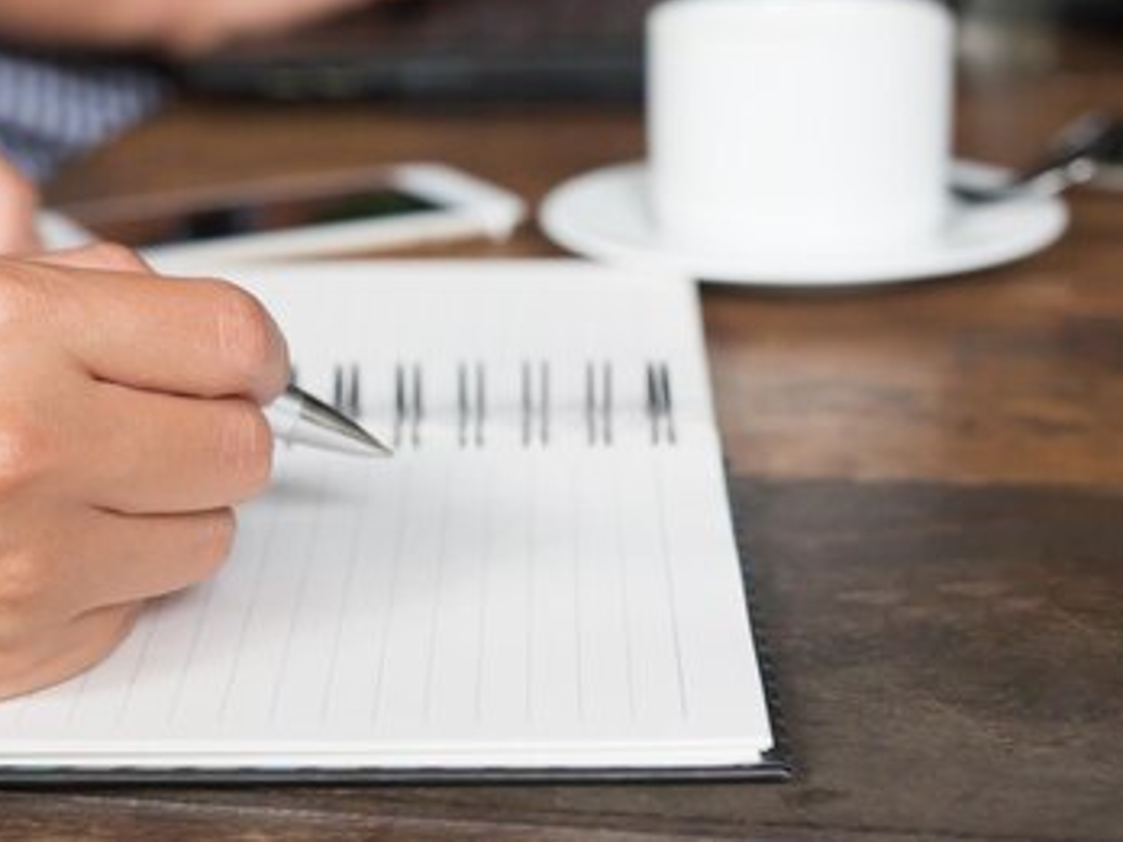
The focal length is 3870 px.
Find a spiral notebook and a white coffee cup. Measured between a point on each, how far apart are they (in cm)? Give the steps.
Spiral notebook: pixel (343, 582), depth ≈ 70.0 cm
White coffee cup: pixel (798, 120), depth ≈ 88.6 cm
Offset across the image ≈ 14.0 cm
Depth offset = 88.6 - 70.0 = 18.6 cm
Total distance = √(offset across the image² + depth offset²) = √(14.0² + 18.6²) = 23.3 cm
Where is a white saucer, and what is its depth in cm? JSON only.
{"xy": [630, 240], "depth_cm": 90.5}
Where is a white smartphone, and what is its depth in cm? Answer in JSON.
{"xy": [295, 217], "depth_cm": 96.4}
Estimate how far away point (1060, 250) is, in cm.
91.0
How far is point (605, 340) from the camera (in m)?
0.829
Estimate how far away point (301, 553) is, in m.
0.715
